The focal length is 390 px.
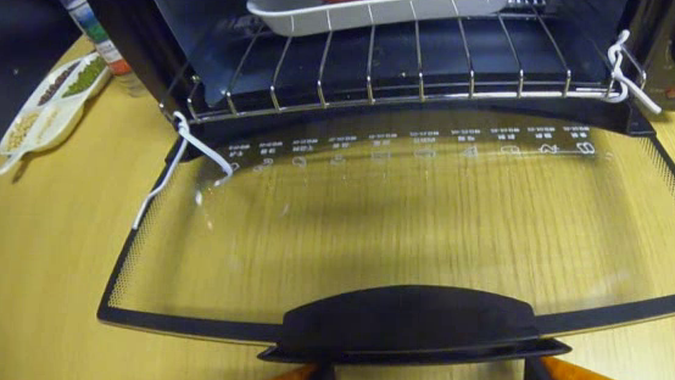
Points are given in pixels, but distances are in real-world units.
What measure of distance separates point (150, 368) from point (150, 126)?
0.718 feet

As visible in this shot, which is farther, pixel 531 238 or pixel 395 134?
pixel 395 134

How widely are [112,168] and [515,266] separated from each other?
0.30 m

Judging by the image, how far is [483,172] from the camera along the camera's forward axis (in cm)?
20.9

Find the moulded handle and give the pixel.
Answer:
[414, 324]

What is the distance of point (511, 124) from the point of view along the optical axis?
8.97 inches

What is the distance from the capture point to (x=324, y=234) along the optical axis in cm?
20.4

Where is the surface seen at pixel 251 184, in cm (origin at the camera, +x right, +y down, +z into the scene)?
(-5.3, -0.4, 23.5)

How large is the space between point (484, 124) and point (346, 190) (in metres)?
0.10

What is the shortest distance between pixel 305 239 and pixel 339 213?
0.080ft

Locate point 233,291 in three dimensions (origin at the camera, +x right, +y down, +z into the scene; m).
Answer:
(-0.056, 0.059, 0.193)

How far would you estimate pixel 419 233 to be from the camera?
194mm

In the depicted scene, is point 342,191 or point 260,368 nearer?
point 260,368

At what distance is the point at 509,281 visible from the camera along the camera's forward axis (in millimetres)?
167

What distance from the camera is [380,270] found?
7.29 inches

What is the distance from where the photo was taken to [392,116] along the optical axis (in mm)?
250

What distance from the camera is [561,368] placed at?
4.39 inches

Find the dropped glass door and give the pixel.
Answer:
[420,218]

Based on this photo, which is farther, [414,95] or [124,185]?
[124,185]

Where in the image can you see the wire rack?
(381, 68)
